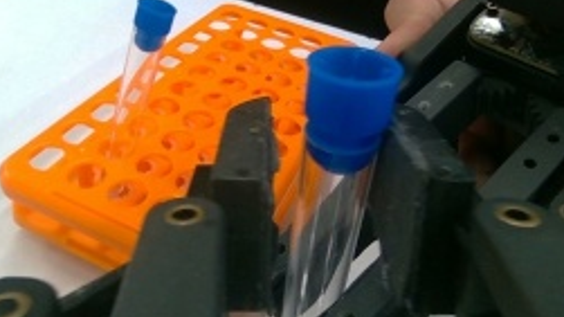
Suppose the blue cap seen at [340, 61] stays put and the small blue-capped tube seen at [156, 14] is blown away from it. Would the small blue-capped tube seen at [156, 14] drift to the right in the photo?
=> no
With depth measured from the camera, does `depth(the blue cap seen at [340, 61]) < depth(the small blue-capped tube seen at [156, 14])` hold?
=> yes
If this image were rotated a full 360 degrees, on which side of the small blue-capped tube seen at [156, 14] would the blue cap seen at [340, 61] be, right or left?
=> right
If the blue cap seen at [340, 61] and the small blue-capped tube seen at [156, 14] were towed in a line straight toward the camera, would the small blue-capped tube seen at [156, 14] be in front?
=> no
